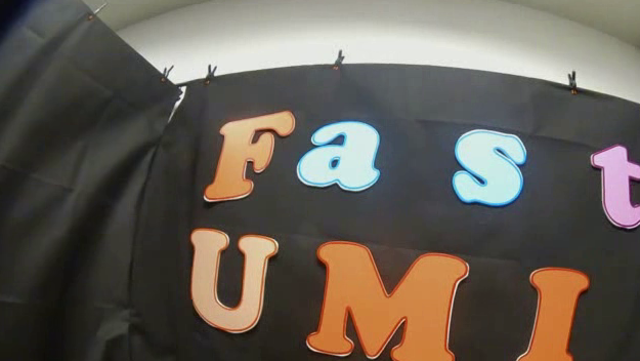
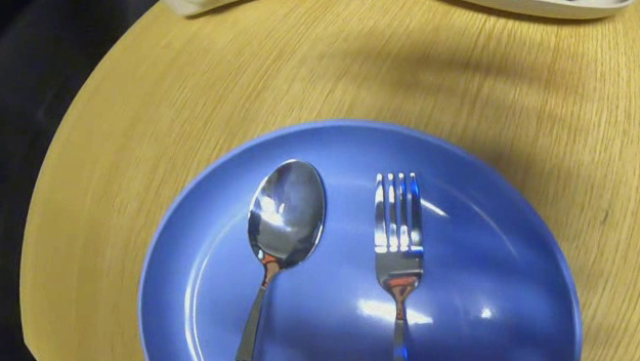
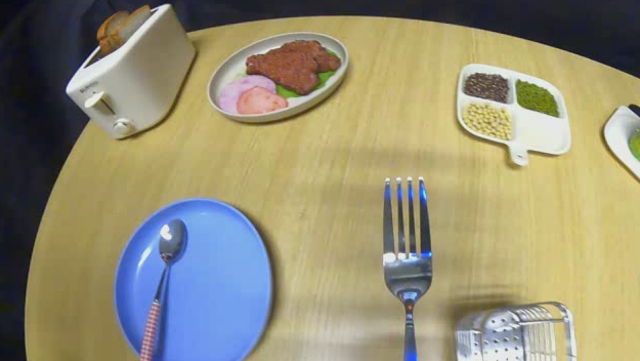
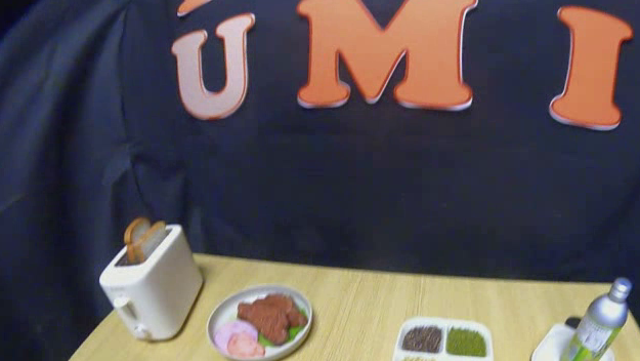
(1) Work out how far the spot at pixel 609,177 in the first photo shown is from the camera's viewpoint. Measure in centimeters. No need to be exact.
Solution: 67
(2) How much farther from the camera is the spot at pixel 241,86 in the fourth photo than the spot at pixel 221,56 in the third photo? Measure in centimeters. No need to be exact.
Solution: 17
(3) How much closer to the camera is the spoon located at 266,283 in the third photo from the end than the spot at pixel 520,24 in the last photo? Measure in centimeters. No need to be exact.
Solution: 29
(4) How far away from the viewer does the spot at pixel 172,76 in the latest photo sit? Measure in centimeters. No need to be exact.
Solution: 83
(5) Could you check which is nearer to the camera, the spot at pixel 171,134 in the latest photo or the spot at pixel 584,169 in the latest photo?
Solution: spot at pixel 584,169 in the latest photo
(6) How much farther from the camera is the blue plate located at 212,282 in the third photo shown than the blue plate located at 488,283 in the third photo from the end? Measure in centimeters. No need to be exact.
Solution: 20
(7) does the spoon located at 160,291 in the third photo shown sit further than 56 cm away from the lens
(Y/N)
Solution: N
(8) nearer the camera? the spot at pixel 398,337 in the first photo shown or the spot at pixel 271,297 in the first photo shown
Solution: spot at pixel 398,337 in the first photo shown
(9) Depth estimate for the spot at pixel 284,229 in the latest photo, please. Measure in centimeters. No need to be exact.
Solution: 85
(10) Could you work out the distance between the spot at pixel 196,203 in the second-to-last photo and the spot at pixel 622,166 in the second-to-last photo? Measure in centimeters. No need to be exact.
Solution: 55
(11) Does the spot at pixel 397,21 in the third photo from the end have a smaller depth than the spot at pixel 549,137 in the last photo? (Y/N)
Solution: Y
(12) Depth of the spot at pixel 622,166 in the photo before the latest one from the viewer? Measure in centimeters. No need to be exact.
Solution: 32
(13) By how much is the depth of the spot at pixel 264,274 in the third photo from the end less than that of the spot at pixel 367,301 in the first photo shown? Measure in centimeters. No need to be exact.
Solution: 54
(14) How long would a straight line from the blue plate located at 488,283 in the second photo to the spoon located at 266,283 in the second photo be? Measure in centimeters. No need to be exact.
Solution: 11
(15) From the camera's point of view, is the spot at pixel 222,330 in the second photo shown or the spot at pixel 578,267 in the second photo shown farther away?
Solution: spot at pixel 222,330 in the second photo shown
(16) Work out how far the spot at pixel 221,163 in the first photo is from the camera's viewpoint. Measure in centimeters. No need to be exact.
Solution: 107
